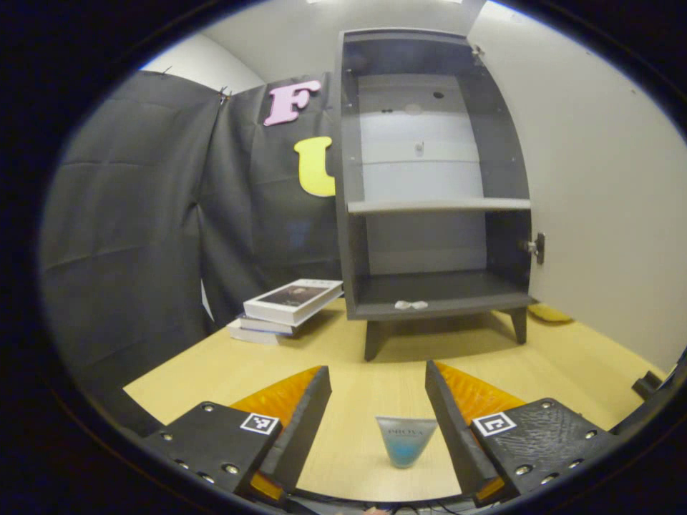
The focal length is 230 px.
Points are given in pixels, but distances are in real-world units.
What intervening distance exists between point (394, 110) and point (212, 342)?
1.06 m

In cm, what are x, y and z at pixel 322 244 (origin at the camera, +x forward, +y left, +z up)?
(97.4, 9.1, 6.1)

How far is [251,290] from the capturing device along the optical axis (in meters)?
1.09

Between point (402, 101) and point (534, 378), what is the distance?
0.99 metres

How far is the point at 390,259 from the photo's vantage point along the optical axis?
70.0 centimetres

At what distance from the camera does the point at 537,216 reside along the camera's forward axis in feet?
1.01

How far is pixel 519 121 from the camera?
0.28 meters

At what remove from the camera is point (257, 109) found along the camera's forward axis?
0.95 meters

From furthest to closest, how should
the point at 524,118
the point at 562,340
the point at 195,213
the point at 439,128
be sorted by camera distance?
the point at 195,213 > the point at 439,128 > the point at 562,340 > the point at 524,118

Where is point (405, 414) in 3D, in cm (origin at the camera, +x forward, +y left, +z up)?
(28.4, -9.0, -29.7)

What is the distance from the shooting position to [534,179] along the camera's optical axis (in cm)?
29.4

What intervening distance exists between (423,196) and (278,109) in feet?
3.20

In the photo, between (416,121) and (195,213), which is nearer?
(416,121)

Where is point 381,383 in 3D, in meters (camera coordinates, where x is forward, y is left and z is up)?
(0.388, -0.066, -0.285)

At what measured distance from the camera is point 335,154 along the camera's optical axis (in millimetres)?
389

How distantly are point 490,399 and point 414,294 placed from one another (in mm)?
426

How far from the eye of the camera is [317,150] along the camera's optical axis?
0.93m

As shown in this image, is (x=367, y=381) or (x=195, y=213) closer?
(x=367, y=381)

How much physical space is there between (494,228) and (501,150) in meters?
0.26

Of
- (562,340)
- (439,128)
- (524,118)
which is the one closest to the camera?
(524,118)

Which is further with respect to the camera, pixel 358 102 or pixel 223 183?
pixel 223 183

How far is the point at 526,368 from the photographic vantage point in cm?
30.1

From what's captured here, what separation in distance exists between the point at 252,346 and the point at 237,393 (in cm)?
22.1
